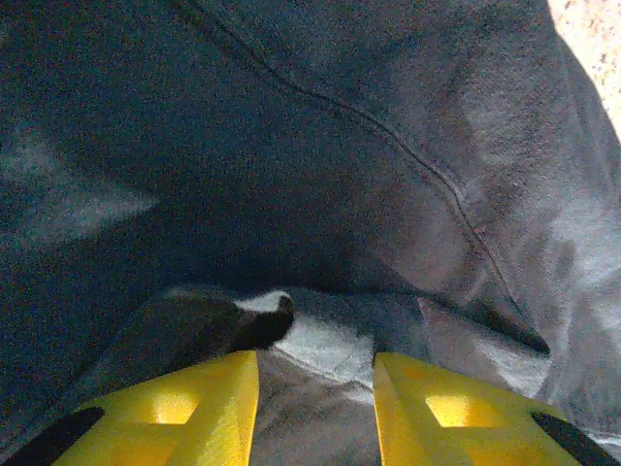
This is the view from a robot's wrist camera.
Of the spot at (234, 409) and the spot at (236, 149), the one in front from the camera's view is the spot at (234, 409).
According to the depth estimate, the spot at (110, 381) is 9 centimeters from the camera.
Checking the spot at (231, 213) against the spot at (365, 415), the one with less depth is the spot at (231, 213).
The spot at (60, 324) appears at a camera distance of 9 centimeters.
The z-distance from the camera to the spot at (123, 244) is 9 centimeters.
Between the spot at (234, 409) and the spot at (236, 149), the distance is 6 centimeters.
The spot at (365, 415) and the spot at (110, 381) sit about 8 centimeters from each other.
